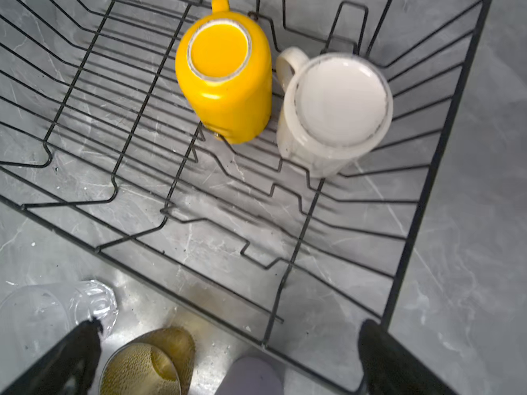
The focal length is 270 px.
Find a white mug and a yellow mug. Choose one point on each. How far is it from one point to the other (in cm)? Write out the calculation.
White mug: pixel (337, 105), depth ≈ 20.7 cm
Yellow mug: pixel (222, 55), depth ≈ 20.9 cm
Difference across the image ≈ 9.5 cm
Depth difference = 20.9 − 20.7 = 0.2 cm
Distance = √(difference across the image² + depth difference²) = √(9.5² + 0.2²) = 9.5 cm
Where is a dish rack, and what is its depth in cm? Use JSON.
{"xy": [281, 252], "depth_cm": 29.8}
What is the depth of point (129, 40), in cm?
37.9
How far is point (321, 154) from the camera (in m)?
0.206
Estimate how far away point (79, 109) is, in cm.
37.2
